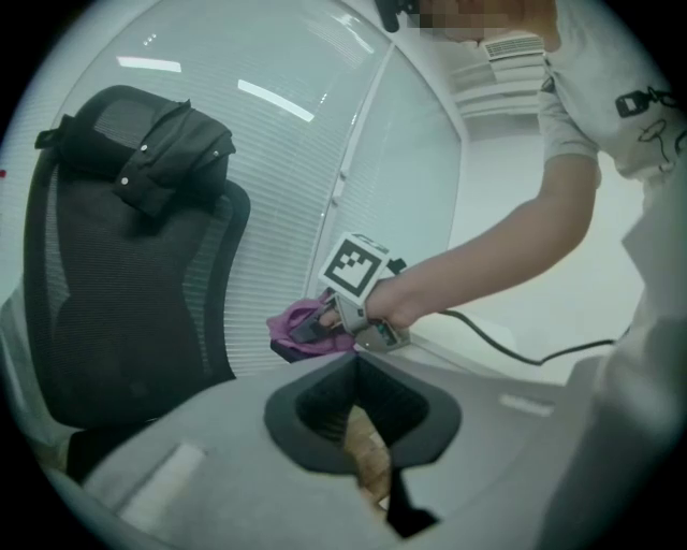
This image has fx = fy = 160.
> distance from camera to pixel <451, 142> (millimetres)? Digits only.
1026
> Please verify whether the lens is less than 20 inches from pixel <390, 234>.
no
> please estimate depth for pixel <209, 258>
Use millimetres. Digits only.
295
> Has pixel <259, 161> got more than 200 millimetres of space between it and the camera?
yes
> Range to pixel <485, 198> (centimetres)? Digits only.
115.6
